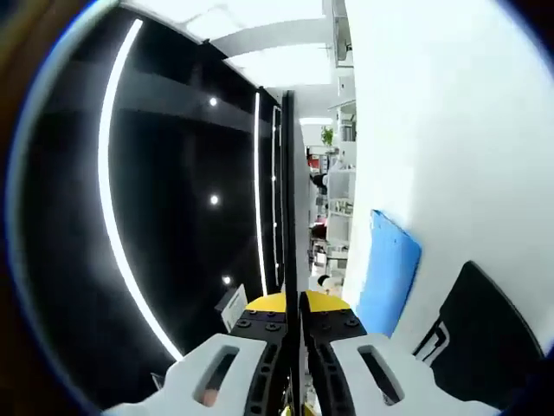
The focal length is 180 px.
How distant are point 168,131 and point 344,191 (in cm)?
267.2

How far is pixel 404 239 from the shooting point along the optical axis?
0.816 ft

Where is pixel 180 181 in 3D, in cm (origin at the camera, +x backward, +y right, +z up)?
(-224.1, -166.6, 42.1)

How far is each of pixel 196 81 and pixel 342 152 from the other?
2.766 meters

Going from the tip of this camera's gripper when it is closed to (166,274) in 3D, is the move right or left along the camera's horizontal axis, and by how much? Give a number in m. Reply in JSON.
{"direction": "left", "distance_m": 1.791}

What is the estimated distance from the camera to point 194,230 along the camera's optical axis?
8.421ft

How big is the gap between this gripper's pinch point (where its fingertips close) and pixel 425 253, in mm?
166

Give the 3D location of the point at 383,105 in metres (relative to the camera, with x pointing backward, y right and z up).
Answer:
(-0.355, 0.213, 0.256)

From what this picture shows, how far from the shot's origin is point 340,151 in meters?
2.895

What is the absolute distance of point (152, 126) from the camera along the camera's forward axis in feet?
5.246

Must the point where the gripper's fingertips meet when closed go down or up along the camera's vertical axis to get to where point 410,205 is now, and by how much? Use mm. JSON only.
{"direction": "up", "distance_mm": 63}

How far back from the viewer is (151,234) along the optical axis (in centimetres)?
176.3

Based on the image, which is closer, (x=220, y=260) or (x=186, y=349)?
(x=186, y=349)

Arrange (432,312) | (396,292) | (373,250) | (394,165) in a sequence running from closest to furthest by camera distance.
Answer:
1. (432,312)
2. (396,292)
3. (394,165)
4. (373,250)

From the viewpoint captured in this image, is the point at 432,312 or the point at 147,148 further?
the point at 147,148

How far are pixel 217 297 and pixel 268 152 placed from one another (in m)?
4.135

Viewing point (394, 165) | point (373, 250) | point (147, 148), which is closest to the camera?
point (394, 165)

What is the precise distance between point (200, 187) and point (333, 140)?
8.358ft

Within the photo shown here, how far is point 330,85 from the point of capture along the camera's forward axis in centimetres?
358.1

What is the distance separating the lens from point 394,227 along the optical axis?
30.1 centimetres

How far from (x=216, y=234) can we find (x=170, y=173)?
1441 mm

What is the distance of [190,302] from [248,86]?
15.296ft

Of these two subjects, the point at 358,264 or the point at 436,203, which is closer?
the point at 436,203

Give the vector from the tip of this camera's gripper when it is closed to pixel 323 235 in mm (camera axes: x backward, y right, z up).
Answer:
(-2669, 411, -323)

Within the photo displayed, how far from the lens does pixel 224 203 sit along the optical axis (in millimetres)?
3317

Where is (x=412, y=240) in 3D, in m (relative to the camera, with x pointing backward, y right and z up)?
(-0.223, 0.167, -0.043)

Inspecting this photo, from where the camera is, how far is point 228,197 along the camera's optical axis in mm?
3436
